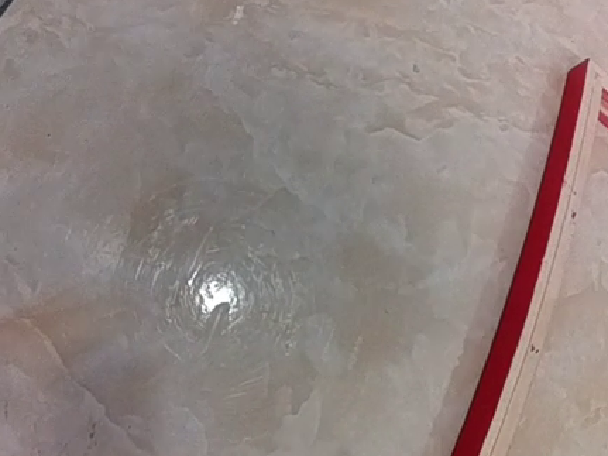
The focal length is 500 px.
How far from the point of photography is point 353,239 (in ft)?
0.702

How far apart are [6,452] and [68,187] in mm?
107

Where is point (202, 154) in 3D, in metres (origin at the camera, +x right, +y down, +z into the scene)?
(-0.042, -0.031, 0.204)

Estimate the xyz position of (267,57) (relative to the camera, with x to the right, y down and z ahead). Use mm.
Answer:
(-18, -79, 223)

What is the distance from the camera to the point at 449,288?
0.726 feet

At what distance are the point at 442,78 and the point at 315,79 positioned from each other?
71mm

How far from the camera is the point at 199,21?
8.59 inches

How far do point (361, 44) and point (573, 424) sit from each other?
22.9 centimetres

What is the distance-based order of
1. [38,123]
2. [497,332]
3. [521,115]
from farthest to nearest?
[521,115] → [497,332] → [38,123]

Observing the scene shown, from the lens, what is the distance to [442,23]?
0.849ft

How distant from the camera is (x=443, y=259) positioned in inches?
8.81

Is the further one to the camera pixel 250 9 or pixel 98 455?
pixel 250 9

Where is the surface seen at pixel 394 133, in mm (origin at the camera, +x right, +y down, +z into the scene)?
(42, -45, 232)

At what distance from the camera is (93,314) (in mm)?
178

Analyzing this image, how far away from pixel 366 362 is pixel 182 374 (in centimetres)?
7.6

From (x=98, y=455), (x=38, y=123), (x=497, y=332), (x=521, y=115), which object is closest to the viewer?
(x=98, y=455)

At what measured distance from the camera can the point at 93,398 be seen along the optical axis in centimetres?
17.1

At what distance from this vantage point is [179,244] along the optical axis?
0.194 meters

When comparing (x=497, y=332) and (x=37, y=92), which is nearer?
(x=37, y=92)

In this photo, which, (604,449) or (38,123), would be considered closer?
(38,123)

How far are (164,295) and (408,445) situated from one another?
0.396ft

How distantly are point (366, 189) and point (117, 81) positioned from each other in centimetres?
12.0

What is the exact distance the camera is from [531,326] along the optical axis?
20.6cm
